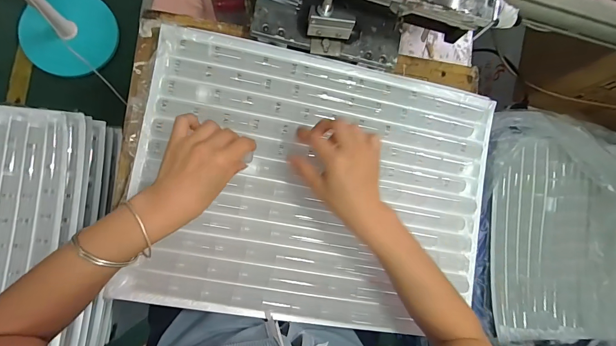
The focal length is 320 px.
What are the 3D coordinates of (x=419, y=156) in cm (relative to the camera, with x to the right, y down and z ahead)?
(15.2, -2.2, 44.7)

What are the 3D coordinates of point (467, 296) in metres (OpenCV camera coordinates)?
(0.216, 0.169, 0.438)

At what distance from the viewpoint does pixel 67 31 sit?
0.99 metres

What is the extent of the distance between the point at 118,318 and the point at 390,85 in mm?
737

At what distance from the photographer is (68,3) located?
1058mm

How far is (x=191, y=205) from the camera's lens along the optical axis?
308 millimetres

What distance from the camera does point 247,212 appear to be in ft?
1.32

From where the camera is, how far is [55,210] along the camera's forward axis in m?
0.49

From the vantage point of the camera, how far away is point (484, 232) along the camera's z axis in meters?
0.73

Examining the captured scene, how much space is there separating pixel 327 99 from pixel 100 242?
0.30 metres

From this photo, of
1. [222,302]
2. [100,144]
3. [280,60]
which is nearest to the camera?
[222,302]

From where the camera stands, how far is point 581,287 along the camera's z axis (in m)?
0.74

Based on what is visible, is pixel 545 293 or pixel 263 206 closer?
pixel 263 206

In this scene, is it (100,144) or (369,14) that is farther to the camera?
(100,144)

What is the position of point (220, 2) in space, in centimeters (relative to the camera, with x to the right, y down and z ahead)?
(-13.8, -26.7, 51.7)

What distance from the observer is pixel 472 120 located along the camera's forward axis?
46.6 cm

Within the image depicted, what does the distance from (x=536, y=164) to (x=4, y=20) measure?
4.991 ft

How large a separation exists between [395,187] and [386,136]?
0.231 feet

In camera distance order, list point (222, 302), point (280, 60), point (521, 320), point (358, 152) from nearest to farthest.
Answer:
point (358, 152) < point (222, 302) < point (280, 60) < point (521, 320)

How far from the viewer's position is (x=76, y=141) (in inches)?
20.35

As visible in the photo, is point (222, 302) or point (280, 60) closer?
point (222, 302)

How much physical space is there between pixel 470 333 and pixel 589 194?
67.2 centimetres

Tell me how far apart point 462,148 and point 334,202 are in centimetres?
22.6
